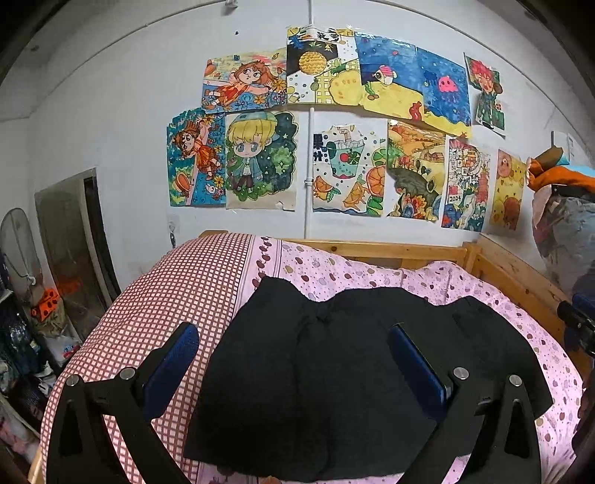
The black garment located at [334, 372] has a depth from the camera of 22 cm.
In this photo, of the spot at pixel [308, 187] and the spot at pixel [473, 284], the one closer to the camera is the spot at pixel [473, 284].
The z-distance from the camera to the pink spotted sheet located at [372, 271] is 58 cm.
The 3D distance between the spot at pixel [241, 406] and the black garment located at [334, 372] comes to 10 cm.
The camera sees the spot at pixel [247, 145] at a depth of 71 cm.
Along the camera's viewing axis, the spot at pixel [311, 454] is 14 cm out.
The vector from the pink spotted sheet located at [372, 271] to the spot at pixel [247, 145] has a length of 57 cm.
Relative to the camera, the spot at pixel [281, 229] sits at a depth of 83 cm.
